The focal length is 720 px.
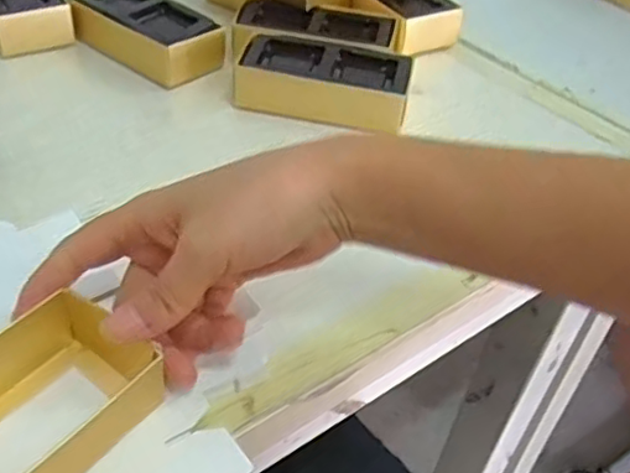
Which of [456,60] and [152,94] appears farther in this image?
[456,60]

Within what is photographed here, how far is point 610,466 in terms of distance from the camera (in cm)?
107.1

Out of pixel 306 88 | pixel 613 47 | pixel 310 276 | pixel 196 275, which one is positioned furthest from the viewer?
pixel 613 47

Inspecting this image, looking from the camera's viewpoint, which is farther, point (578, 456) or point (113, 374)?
point (578, 456)

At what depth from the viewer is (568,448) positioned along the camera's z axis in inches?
42.94

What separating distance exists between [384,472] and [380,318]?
0.228 meters

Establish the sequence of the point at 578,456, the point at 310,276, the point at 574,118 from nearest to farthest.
the point at 310,276 → the point at 574,118 → the point at 578,456

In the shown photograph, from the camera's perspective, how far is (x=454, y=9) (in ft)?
1.863

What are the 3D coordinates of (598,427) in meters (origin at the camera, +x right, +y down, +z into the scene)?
(0.417, 0.281, 1.070)

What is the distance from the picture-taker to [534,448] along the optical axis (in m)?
0.714

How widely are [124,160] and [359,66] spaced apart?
172mm

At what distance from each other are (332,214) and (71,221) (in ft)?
0.494

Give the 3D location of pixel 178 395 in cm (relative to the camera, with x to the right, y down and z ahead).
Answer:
(-5.5, 6.5, 29.0)

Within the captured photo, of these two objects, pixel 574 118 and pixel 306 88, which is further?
pixel 574 118

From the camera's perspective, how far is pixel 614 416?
1.058m

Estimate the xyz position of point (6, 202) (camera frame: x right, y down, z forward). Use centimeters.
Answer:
(-17.2, -1.9, 39.7)

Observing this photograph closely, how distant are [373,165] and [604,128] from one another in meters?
0.301

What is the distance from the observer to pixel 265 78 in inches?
18.63

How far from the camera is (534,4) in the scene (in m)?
0.719

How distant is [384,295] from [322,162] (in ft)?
0.353

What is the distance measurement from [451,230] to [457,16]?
340mm

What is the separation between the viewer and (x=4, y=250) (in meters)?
0.339

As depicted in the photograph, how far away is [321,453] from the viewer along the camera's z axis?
0.532 meters
